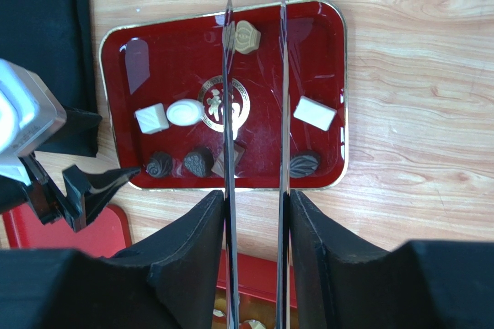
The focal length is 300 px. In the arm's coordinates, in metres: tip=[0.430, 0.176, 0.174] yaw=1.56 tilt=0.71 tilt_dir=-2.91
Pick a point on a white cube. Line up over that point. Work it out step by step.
White cube: at (315, 113)
Going straight down, the gripper lands at: (287, 151)
Offset right in the picture ~ 0.027 m
Offset up in the picture ~ 0.038 m
Picture right, in the arm's axes = (cos(yaw), sin(yaw)) = (cos(1.56), sin(1.56)) = (0.011, 1.000)
Picture up, in the arm's axes = (-sin(yaw), cos(yaw)) = (-1.000, 0.011)
Move = offset right * picture right + offset up * picture up = 0.027 * (0.011, 1.000) + 0.038 * (-1.000, 0.011) = (-0.038, 0.027) m
New position = tip + move = (0.430, 0.176) + (-0.038, 0.027) = (0.392, 0.203) m
Length of the move = sqrt((-0.038)**2 + 0.027**2) = 0.047 m
Lined up before the move (within 0.02 m)? 0.047 >= 0.02, so no
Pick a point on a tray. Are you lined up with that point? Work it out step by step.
Tray: at (160, 56)
Going straight down, the gripper lands at: (287, 151)
Offset right in the picture ~ -0.130 m
Offset up in the picture ~ 0.097 m
Picture right, in the arm's axes = (cos(yaw), sin(yaw)) = (cos(1.56), sin(1.56)) = (0.011, 1.000)
Picture up, in the arm's axes = (-sin(yaw), cos(yaw)) = (-1.000, 0.011)
Move = offset right * picture right + offset up * picture up = -0.130 * (0.011, 1.000) + 0.097 * (-1.000, 0.011) = (-0.098, -0.129) m
New position = tip + move = (0.430, 0.176) + (-0.098, -0.129) = (0.332, 0.047) m
Length of the move = sqrt((-0.098)**2 + (-0.129)**2) = 0.162 m
Lined up (within 0.02 m)? 0.162 >= 0.02, so no
